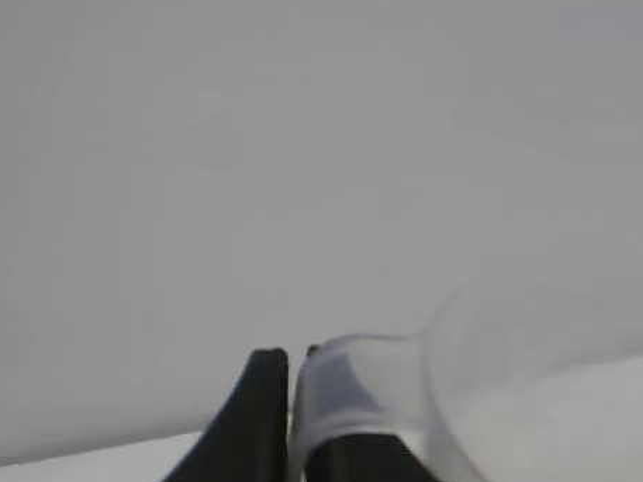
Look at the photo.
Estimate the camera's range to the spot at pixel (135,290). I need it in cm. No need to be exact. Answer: The spot at pixel (135,290) sits about 39 cm away.
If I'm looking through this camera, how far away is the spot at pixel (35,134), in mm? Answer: The depth is 348 mm.
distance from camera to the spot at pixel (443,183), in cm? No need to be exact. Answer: 41 cm from the camera.
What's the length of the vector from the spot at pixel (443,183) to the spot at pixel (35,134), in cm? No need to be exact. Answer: Roughly 22 cm.
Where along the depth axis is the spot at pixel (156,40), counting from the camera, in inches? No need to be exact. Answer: I'd estimate 13 in.
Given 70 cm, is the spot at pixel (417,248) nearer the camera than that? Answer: yes
